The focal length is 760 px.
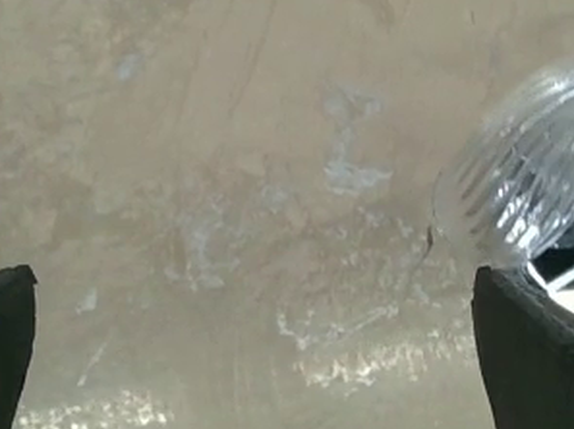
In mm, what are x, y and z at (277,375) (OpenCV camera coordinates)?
(-4, 70, 334)

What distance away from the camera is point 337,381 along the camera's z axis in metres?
0.334

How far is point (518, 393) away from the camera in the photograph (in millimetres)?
122

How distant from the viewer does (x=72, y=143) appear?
362mm

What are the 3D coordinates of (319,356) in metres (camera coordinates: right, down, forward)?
(0.015, 0.062, 0.337)

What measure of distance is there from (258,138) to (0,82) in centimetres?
13.1

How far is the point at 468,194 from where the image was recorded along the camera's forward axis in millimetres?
348

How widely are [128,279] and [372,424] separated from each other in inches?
4.92

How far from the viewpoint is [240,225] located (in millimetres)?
353

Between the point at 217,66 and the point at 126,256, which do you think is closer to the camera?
the point at 126,256

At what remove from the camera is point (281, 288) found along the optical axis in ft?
1.133

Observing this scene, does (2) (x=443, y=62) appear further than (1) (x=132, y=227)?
Yes

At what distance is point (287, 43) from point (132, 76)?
0.080 m

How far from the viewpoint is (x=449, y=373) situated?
337 mm

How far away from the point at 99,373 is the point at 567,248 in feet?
0.700

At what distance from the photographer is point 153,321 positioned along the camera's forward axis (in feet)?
1.112

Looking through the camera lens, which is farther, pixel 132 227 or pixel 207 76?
pixel 207 76
